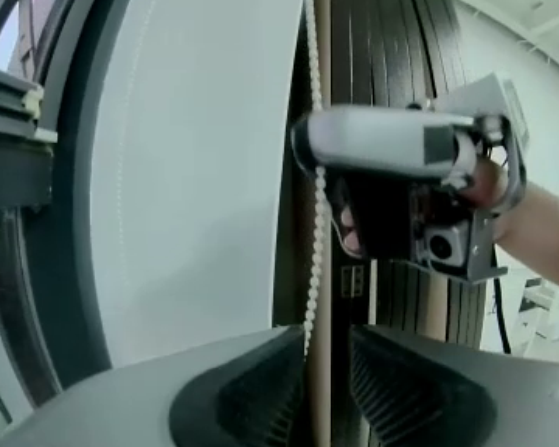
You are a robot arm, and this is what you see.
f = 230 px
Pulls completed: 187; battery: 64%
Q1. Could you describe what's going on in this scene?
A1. A hand reaches in from the right holding a grey and black device with a camera-like lens on it. A white beaded chain hangs down in front of dark vertical panels, next to a large pale panel. Two dark gripper fingers poke in at the bottom of the view.

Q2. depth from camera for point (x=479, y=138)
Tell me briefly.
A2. Approximately 4.4 inches.

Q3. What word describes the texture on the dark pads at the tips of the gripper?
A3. Ridged

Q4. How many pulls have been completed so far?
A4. So far, 187 pulls have been completed.

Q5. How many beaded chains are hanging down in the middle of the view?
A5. Just one

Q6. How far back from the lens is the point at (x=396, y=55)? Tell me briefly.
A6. About 15.5 inches.

